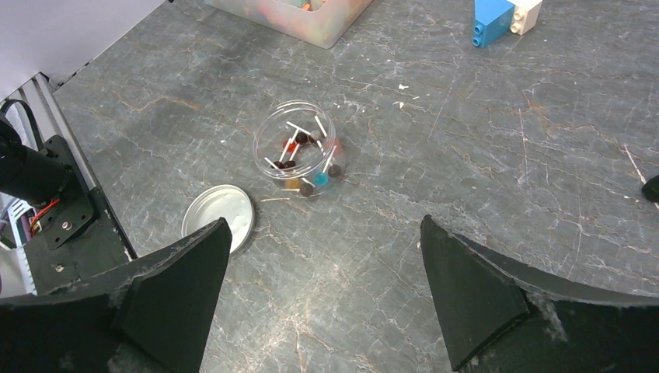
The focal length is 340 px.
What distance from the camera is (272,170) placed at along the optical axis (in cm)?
35.2

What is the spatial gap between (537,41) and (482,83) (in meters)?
0.077

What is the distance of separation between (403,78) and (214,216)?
26.5 centimetres

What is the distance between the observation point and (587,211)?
273 mm

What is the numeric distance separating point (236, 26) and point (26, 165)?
33.5 centimetres

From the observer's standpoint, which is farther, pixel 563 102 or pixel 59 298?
pixel 563 102

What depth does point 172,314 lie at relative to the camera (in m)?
0.094

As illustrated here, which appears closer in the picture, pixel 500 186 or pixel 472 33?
pixel 500 186

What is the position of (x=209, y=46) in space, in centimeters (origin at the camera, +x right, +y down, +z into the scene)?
(-18.2, -21.8, 51.5)

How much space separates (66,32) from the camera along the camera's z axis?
2.034 ft

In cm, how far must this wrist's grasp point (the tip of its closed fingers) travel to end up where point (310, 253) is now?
18.2

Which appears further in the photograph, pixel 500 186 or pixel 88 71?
pixel 88 71

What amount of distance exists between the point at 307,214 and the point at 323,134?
0.085 m

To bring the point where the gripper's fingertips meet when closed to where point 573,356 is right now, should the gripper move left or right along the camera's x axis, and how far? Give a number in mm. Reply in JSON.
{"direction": "right", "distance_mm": 45}

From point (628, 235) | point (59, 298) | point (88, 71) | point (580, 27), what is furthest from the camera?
point (88, 71)

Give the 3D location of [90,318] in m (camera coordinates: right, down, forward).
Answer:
(-0.044, 0.024, 0.062)

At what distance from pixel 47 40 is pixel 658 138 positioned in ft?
2.910

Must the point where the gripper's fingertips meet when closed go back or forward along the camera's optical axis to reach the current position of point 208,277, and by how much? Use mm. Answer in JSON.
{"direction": "back", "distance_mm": 28}

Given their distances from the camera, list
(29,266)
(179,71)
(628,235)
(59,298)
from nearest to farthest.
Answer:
(59,298), (628,235), (29,266), (179,71)

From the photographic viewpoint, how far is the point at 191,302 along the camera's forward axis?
0.350 feet

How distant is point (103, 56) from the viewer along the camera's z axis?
1.940 ft

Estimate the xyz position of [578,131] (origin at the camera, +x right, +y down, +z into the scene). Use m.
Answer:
(0.228, -0.051, 0.303)

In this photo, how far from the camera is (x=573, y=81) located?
325 mm

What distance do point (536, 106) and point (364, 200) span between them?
192 mm

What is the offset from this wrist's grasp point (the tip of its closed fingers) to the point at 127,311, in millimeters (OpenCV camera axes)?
(-43, 11, -76)

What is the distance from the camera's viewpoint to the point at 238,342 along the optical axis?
1.008 ft

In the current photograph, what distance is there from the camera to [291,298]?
311 millimetres
